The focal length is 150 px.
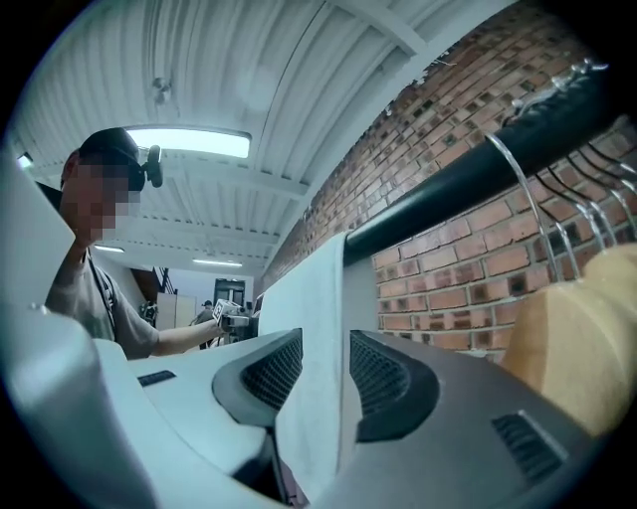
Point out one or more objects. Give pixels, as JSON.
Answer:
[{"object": "cloth", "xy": [313, 297]}]

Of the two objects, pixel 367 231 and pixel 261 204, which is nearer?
pixel 367 231

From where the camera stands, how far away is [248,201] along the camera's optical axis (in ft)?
6.40

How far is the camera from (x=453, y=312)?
1.081ft

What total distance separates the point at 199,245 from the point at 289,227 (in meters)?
2.69

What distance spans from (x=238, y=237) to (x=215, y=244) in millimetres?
1009

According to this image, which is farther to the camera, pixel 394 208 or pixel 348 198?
pixel 348 198

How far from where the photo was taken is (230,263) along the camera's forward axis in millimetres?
3234

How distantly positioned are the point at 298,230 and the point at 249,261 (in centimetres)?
302.4

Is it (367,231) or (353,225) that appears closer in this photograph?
(367,231)

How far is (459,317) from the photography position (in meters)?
0.31

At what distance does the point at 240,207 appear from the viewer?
205.7cm

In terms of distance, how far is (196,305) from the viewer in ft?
15.36

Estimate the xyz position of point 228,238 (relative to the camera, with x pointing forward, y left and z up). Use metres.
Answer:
(2.583, 1.791, 0.356)

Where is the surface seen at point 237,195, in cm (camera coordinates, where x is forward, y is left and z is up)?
(181.2, 116.2, 83.6)

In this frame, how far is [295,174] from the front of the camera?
5.238 feet

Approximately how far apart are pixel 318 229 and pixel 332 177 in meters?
0.41

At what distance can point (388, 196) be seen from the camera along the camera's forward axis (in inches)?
23.25
